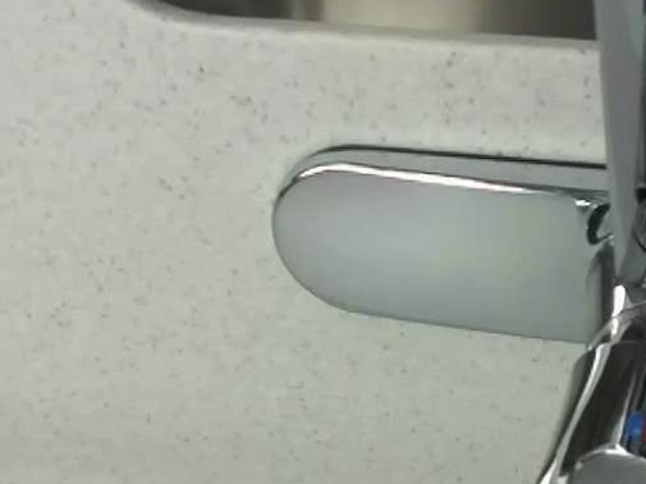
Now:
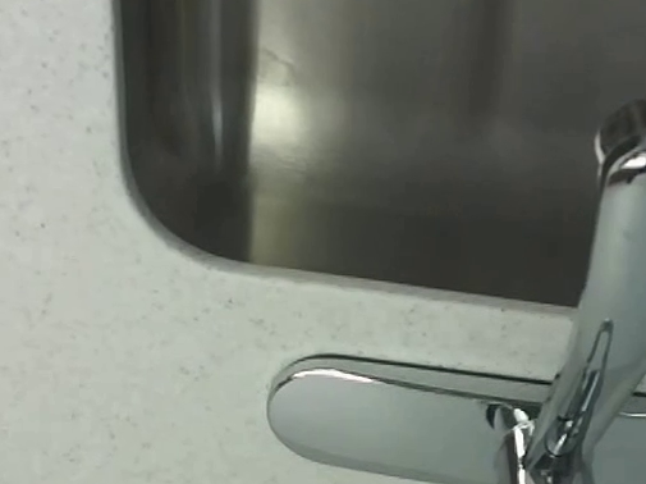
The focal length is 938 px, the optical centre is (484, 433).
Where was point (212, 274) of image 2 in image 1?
[170, 28]
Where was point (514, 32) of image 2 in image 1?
out of view
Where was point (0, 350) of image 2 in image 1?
out of view
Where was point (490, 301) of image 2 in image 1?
[565, 41]
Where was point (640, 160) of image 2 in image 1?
out of view
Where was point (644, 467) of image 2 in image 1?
out of view
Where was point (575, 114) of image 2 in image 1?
out of view
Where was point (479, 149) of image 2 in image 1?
out of view
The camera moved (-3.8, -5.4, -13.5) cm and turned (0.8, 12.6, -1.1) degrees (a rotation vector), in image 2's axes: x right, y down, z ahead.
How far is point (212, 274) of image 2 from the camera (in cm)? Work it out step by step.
Match in image 1: (170, 28)
Lens distortion: small
Corrected for the turn = (170, 28) rotated by (-0.8, -12.6, 1.1) degrees = (-70, -7)
Shift in x = -70 - 212 = -282 px
Pixels from centre = -70 - 484 = -554 px
Depth = (focal length * move right - pixels from centre * move ahead) / shift = (938 * (-3.8) - (-554) * (-13.5)) / (-282) = (-3564.4 - 7479) / (-282) = -11043.4 / (-282) = 39.2 cm
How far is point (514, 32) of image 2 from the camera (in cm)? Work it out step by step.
Match in image 1: out of view, so can't triangulate
Depth by eye ≈ 49.0 cm
